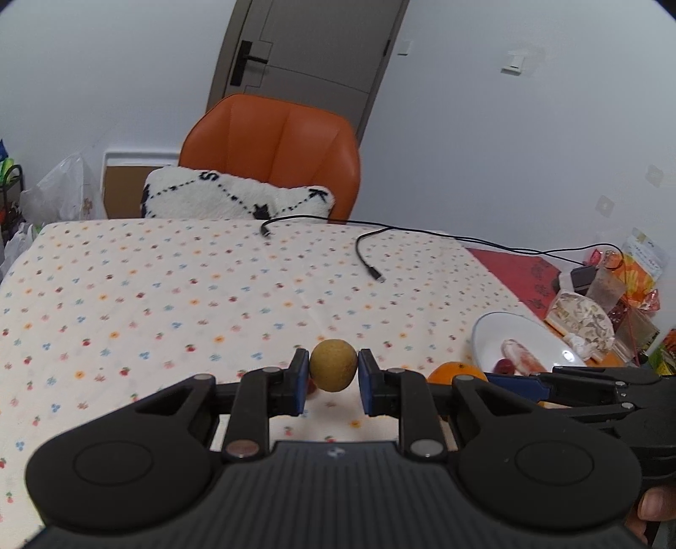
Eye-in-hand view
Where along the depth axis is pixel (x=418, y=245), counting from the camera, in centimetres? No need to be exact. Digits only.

53

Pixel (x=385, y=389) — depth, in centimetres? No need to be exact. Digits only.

11

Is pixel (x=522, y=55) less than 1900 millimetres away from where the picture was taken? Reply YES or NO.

YES

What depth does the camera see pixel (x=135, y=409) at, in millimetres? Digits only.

69

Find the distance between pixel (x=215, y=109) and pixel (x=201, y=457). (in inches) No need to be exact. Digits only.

34

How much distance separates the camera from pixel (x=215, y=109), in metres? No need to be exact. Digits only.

0.70

